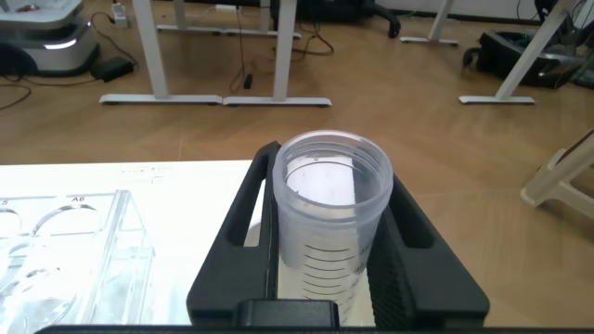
**Question:** Between the surface at column 458, row 203 and the surface at column 318, row 20, how much farther out is the latter (m)? Tell me briefly.
**Answer:** 1.38m farther.

**Question:** What is the depth value of the surface at column 349, row 54 (m)? Tell me briefly.
**Answer:** Depth: 2.24m.

**Question:** Is the surface at column 224, row 14 more distant from the camera than 1.2m? (yes/no)
**Answer:** yes

**Question:** Based on this photo, what's the distance between the surface at column 187, row 47 and the surface at column 490, row 109 (m)? Tell me briefly.
**Answer:** 2.02m

**Question:** Depth ordering question: the surface at column 418, row 56 in front of the surface at column 187, row 47 relative to the camera? (yes/no)
**Answer:** no

**Question:** Report the depth value at the surface at column 490, row 109. [m] Tell me briefly.
**Answer:** About 1.90m from the camera.

